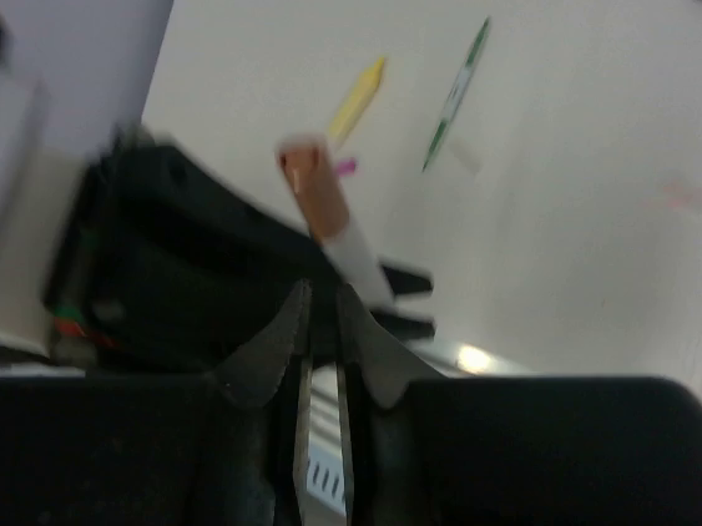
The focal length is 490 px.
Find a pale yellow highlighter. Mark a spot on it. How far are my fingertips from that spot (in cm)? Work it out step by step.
Where the fingertips would meet: at (323, 296), depth ~ 14.9 cm
Pale yellow highlighter: at (369, 80), depth ~ 45.9 cm
Ahead = object depth - fingertip depth = 45.9 - 14.9 = 31.0 cm
Right of the fingertips ~ 4.0 cm
Down from the fingertips ~ -16.2 cm
Total distance = sqrt(ahead**2 + right**2 + down**2) = sqrt(31.0**2 + 4.0**2 + (-16.2)**2) = 35.2 cm
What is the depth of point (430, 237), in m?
0.410
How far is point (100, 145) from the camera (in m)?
0.682
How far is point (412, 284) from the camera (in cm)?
18.5
